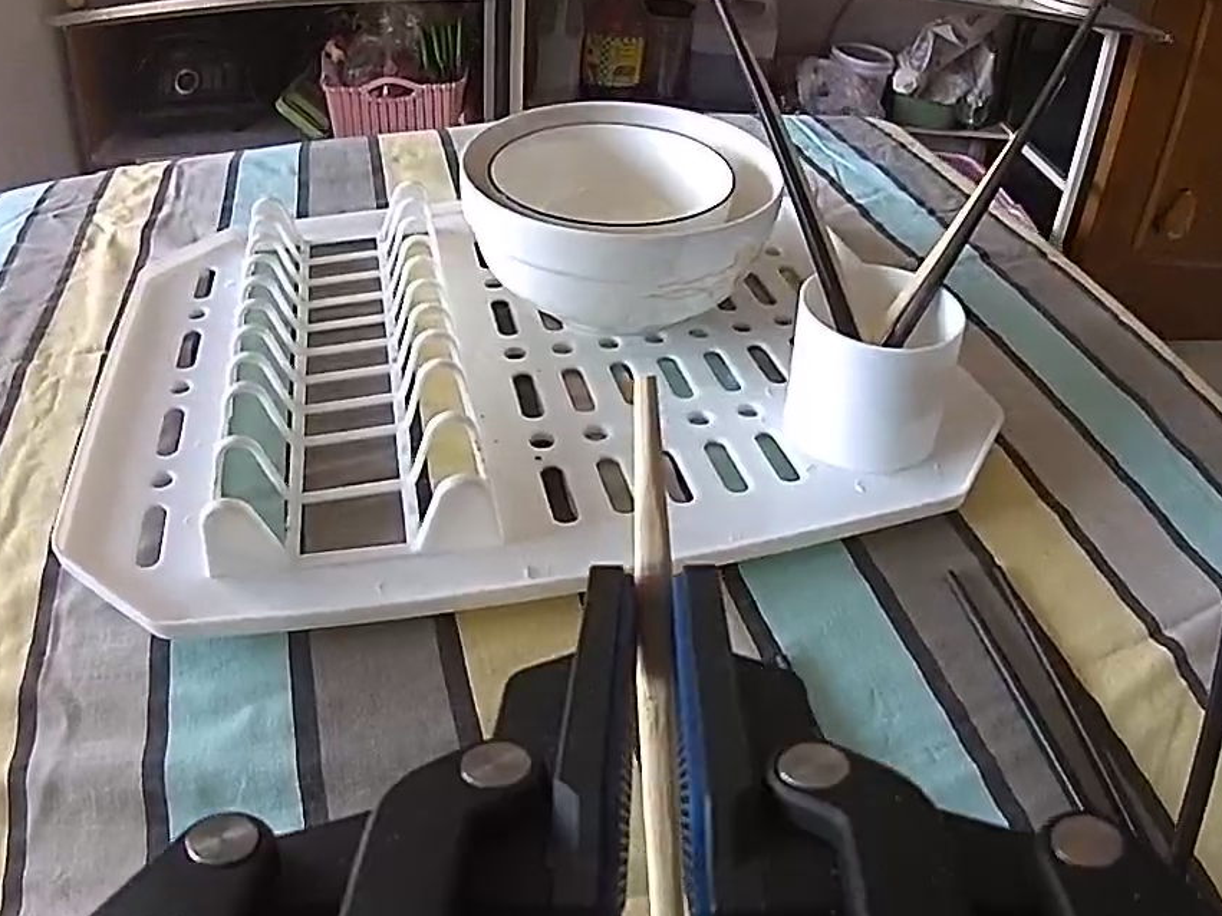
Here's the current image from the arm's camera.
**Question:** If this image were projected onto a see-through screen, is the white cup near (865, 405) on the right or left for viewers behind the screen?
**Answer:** left

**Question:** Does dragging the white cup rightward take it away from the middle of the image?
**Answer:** yes

